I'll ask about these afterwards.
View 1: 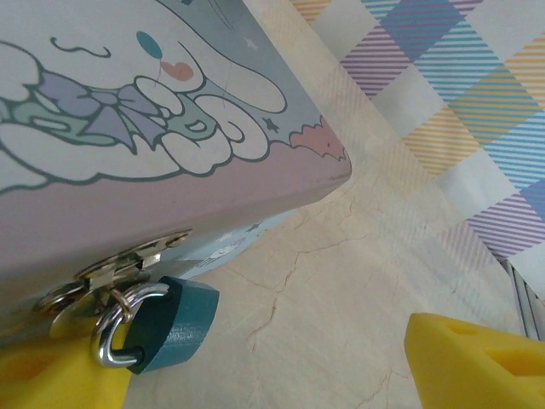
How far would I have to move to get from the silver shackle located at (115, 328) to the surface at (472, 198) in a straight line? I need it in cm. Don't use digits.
sixty-one centimetres
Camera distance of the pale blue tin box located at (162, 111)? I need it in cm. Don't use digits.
seven centimetres
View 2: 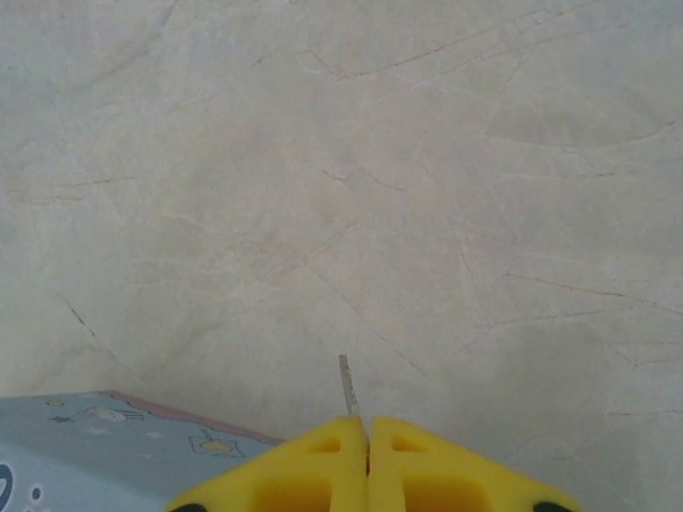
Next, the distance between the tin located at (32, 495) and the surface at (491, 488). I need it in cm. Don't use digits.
nine centimetres
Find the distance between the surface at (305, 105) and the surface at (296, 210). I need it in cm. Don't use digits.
four centimetres
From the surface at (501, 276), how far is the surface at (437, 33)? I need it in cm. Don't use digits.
nine centimetres
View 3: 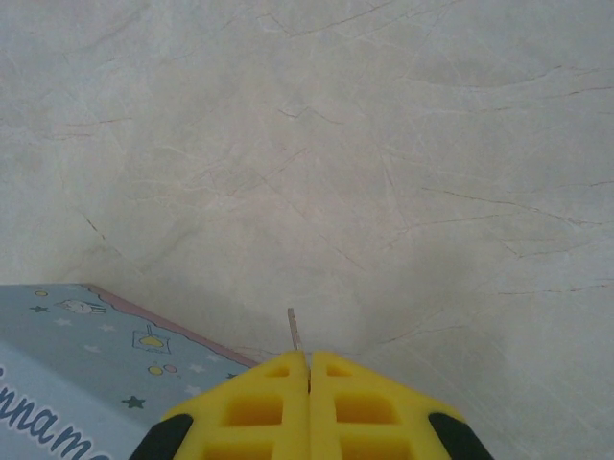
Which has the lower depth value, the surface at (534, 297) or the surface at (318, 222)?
the surface at (534, 297)
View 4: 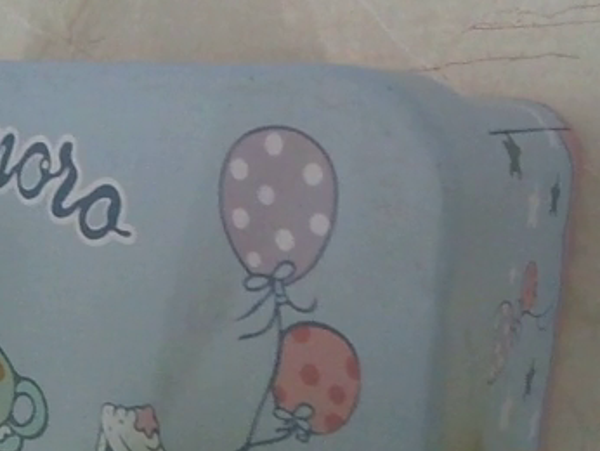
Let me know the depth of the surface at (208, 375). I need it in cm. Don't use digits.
eight centimetres
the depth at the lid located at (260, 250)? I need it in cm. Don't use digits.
eight centimetres
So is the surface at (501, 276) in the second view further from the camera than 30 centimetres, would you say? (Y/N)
N
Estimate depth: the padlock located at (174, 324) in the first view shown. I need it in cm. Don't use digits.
eight centimetres
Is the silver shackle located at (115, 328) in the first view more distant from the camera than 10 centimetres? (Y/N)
N
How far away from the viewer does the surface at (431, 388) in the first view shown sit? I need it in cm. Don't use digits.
eight centimetres
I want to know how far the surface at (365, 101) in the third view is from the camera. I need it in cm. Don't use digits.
sixteen centimetres
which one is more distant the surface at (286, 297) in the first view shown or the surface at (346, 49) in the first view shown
the surface at (346, 49) in the first view shown
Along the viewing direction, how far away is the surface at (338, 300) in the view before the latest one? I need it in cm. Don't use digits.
sixteen centimetres
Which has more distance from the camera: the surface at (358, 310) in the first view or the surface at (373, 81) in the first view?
the surface at (373, 81) in the first view
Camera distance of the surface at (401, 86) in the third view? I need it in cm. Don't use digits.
sixteen centimetres
